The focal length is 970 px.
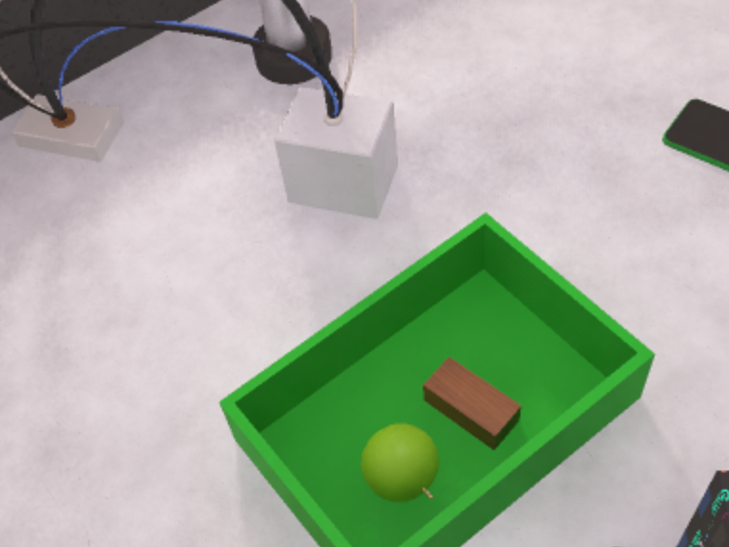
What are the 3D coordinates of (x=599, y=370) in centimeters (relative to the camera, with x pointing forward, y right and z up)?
(87.5, 20.9, -8.6)

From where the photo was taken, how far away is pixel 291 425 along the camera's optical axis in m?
0.868

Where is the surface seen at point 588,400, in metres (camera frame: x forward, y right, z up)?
(0.782, 0.178, -0.101)

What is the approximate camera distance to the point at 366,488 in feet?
2.718

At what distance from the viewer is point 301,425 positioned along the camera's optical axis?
867 millimetres

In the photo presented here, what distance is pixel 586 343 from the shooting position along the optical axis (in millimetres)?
866

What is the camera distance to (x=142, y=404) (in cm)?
89.5

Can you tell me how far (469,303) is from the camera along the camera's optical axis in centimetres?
92.9

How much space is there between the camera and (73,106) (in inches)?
43.12

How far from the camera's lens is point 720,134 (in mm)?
1018

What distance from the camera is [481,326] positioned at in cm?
91.3

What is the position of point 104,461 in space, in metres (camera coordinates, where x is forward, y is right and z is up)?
(0.864, -0.235, -0.170)
